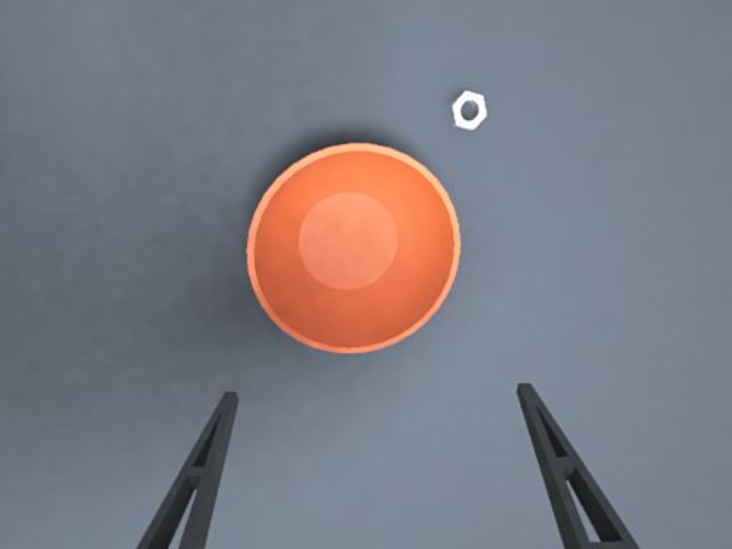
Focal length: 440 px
fingertips → the nut:
158 mm.
fingertip distance (pixel 448,109):
155 mm.
TCP to the bowl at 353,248 along tool axis:
108 mm.
lateral correction for the bowl:
Left: 9 mm.
gripper tip distance to pixel 571,209:
184 mm.
